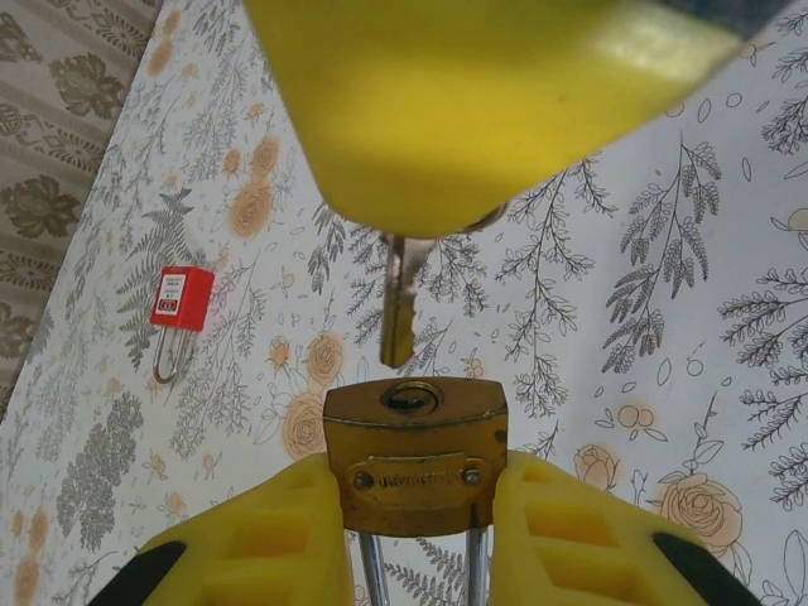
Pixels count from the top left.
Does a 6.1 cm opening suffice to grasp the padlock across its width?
yes

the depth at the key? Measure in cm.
It's 6.7 cm away.

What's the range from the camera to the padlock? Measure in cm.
7.7 cm.

